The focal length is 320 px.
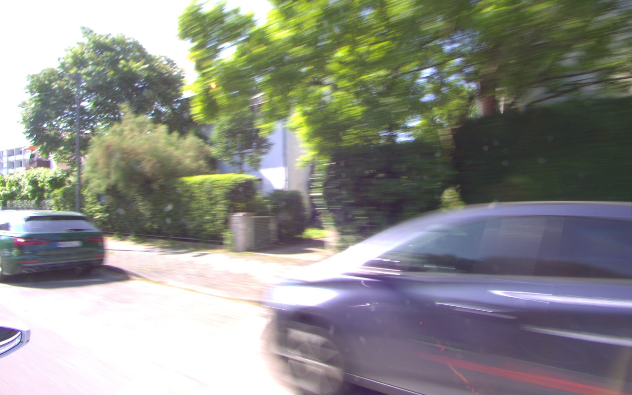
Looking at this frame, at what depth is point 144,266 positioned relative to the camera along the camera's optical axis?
7676 mm

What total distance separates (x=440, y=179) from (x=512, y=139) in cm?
142

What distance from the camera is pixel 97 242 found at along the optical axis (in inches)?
288

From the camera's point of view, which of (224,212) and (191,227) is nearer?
(224,212)

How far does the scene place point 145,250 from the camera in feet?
33.5

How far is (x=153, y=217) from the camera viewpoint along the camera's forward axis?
1227 cm

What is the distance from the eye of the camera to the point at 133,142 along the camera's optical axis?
1216 cm

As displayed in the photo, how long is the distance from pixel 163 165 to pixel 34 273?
5717 millimetres

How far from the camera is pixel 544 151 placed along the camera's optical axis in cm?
563

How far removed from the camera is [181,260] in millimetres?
8535

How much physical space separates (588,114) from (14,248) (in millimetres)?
10676

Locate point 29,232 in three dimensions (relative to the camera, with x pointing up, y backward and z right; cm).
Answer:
(-56, -639, -567)

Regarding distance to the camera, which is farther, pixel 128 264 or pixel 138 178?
pixel 138 178

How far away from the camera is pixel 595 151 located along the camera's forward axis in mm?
5297

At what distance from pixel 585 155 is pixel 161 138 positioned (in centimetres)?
1371

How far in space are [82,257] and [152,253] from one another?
2.56 m

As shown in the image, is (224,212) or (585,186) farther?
(224,212)

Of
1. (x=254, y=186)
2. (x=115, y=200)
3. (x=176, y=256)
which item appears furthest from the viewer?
(x=115, y=200)

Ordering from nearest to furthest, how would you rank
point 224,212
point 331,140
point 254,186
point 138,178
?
1. point 331,140
2. point 224,212
3. point 254,186
4. point 138,178

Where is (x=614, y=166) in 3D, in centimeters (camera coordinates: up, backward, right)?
(57, -516, 475)

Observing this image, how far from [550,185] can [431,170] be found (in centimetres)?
197

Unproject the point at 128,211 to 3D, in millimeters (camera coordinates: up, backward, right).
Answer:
(-297, -13260, -7712)

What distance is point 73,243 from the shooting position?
6.92 metres
